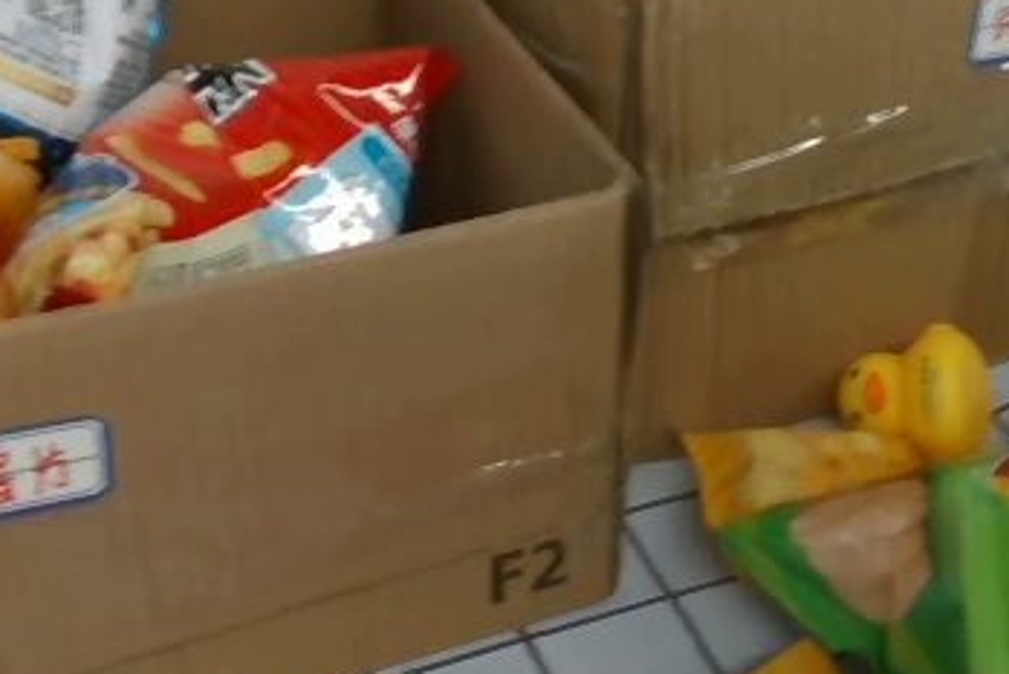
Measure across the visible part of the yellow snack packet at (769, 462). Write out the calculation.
Physical span ≈ 6.4 cm
Opposite edges: (697, 482), (879, 433)
Apparent span = √((879 - 697)² + (482 - 433)²) = 188 px
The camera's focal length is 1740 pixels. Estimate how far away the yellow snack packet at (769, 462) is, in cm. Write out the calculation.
Distance from the camera = focal length · physical span / apparent span = 1740 · 6.4 / 188 = 59.2 cm
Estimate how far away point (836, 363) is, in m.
0.600
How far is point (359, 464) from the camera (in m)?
0.464
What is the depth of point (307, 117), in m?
0.553
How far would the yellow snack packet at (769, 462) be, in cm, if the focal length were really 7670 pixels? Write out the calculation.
Distance from the camera = focal length · physical span / apparent span = 7670 · 6.4 / 188 = 261.1 cm
